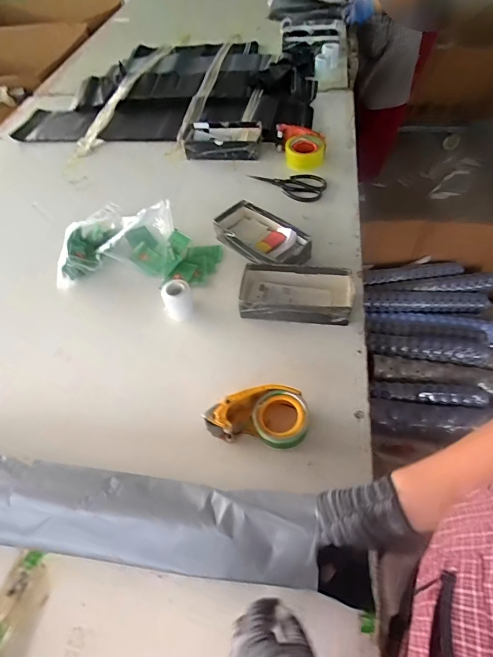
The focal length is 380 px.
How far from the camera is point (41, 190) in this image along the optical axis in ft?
3.568

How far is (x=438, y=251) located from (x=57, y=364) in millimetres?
1287

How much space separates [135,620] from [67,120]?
154.8 cm

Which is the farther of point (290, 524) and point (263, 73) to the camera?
point (263, 73)

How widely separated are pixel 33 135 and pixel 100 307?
0.921 metres

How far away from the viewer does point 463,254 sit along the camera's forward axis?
1373mm

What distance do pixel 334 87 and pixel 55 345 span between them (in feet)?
4.548

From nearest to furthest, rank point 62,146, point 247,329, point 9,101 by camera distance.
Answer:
point 247,329 < point 62,146 < point 9,101

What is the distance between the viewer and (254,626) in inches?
14.93

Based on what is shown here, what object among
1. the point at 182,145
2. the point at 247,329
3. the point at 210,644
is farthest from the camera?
the point at 182,145

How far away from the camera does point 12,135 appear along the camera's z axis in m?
1.356

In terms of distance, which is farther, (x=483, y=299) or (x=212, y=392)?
(x=483, y=299)

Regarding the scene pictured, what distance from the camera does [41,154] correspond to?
1.271 meters

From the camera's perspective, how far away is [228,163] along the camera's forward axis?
1.141 meters

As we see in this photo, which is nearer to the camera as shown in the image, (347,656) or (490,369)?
(347,656)

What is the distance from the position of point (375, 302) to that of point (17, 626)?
1.183 metres

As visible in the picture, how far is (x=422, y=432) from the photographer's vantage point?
1043mm

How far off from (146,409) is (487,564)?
54.4 centimetres

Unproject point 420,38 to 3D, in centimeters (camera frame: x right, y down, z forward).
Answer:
(93.2, -155.6, 203.7)

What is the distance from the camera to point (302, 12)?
1.979 meters

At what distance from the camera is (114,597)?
1.639 ft

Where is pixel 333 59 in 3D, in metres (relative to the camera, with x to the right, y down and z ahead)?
(0.367, -1.140, 1.607)

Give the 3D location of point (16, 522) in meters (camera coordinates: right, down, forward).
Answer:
(-0.306, 0.259, 0.508)
